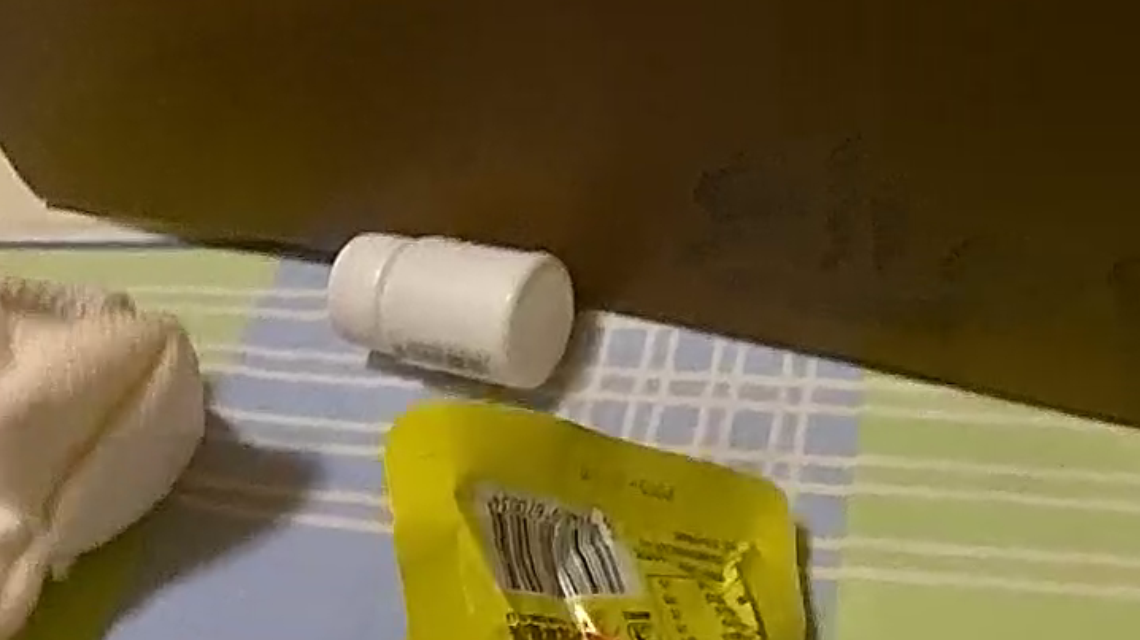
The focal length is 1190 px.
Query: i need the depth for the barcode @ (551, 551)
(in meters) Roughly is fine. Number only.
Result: 0.14
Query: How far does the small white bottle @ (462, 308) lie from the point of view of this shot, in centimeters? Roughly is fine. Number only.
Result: 23
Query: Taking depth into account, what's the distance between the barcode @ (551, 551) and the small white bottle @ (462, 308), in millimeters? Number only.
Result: 103
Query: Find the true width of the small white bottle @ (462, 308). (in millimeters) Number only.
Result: 26
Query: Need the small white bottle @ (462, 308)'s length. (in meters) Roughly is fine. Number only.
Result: 0.05
